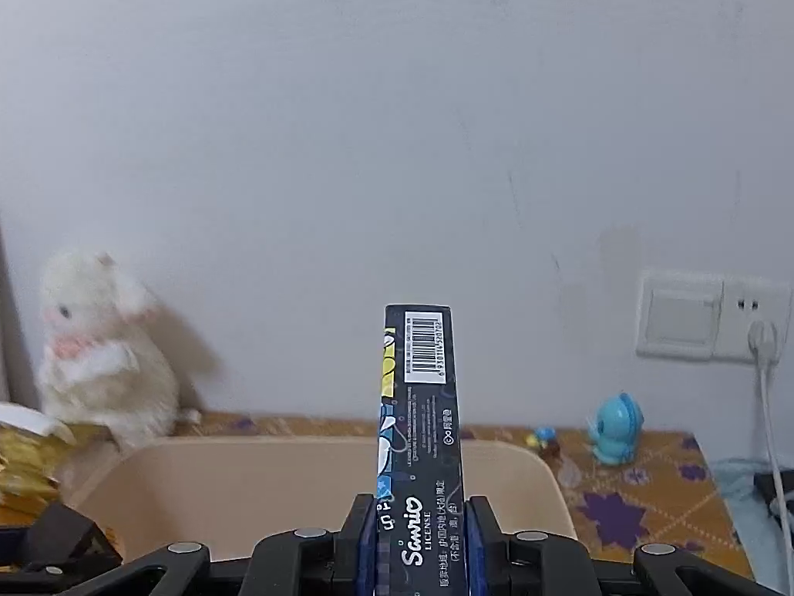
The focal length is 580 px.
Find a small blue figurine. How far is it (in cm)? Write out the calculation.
Pixel: (617, 427)
Edge pixels: (593, 421), (638, 436)
Size in the image = √((638 − 593)² + (436 − 421)²) = 47 px
Actual size ≈ 4.7 cm
Depth = focal length × actual size / size in the image = 580 × 4.7 / 47 = 58.0 cm
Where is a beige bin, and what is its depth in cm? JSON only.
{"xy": [227, 493], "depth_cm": 39.9}
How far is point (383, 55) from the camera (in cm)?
48.4
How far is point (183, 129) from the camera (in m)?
0.53
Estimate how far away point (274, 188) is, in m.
0.55
